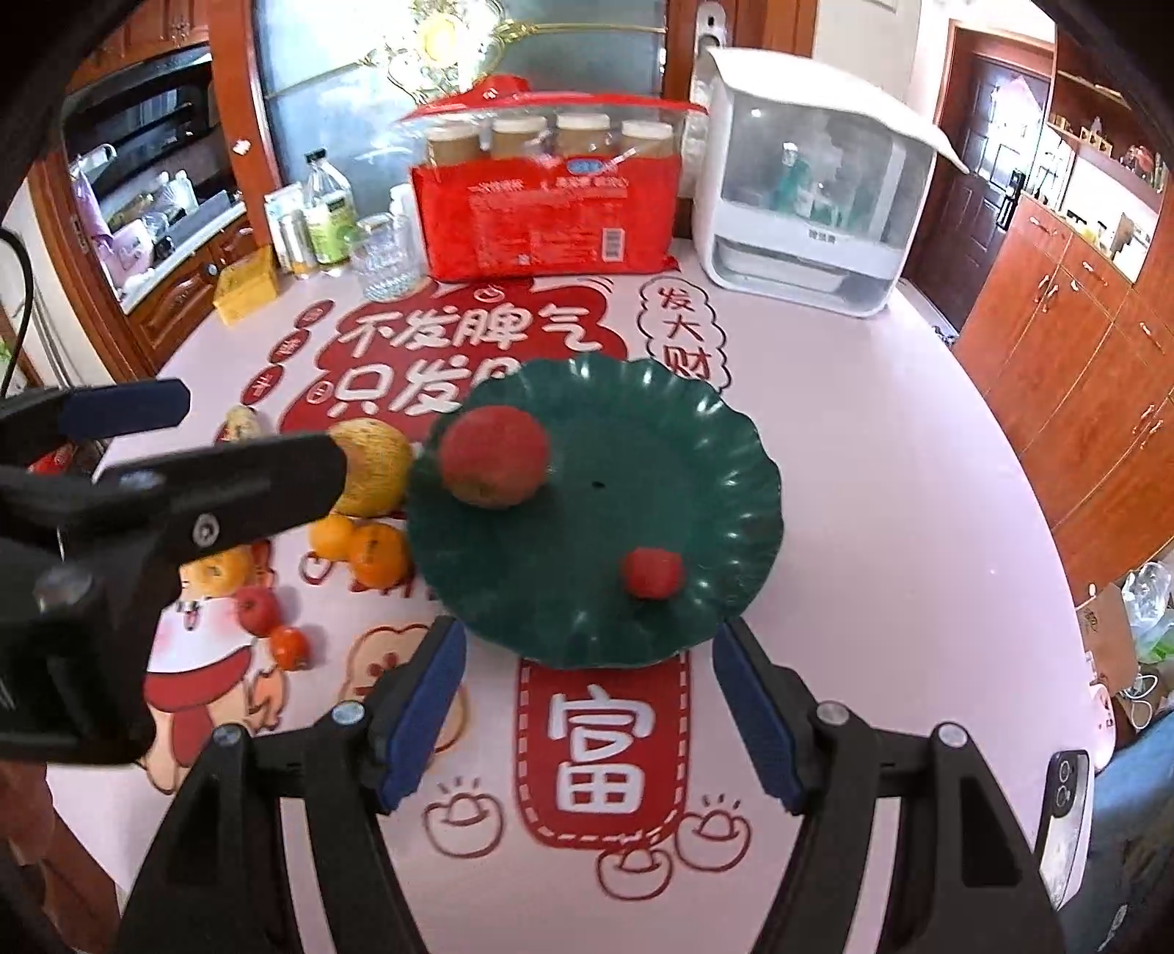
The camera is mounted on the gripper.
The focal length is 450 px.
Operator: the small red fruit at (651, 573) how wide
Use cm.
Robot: 3 cm
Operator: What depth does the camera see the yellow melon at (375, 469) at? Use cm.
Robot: 25 cm
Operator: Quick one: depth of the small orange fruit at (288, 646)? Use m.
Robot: 0.21 m
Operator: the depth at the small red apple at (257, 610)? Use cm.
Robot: 22 cm
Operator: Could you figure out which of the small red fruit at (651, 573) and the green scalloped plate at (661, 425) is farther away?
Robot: the green scalloped plate
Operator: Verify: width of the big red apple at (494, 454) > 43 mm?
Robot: yep
